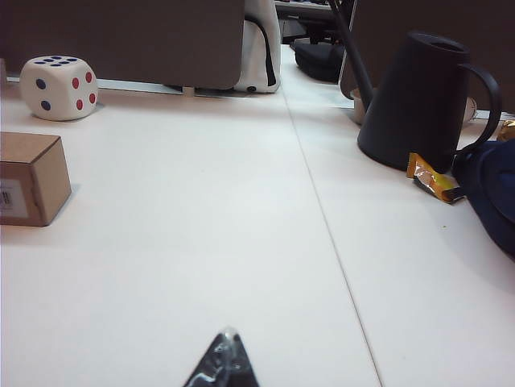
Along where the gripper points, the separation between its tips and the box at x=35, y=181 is 21.5 cm.
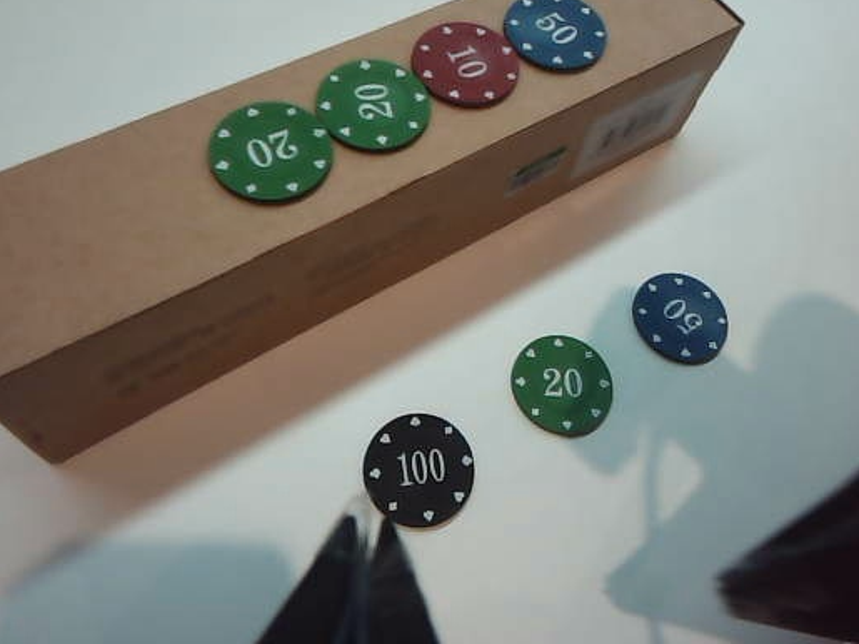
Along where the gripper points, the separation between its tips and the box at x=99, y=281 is 11.6 cm.
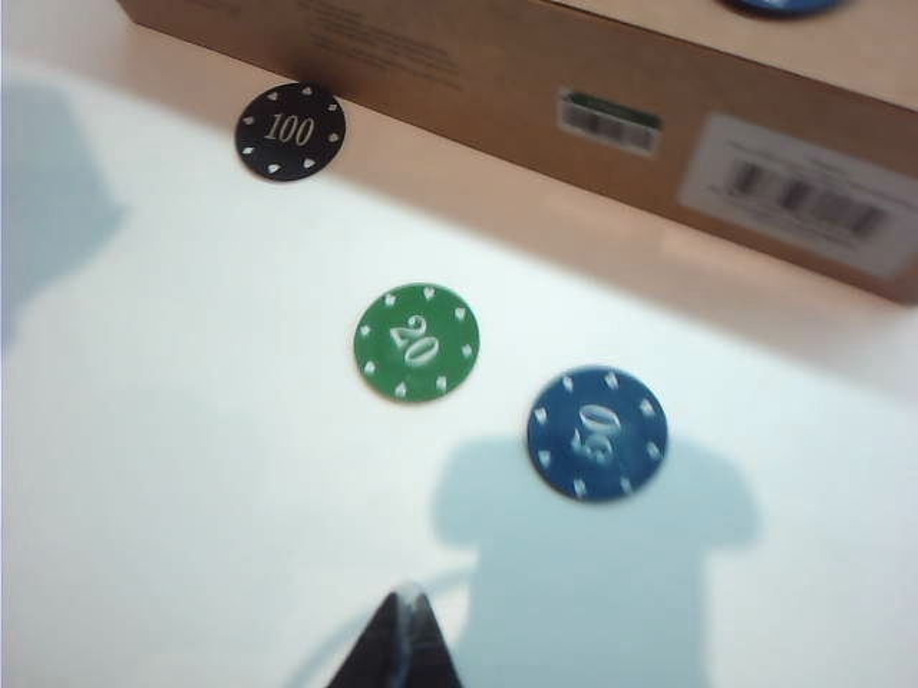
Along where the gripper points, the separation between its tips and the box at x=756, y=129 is 9.5 cm.
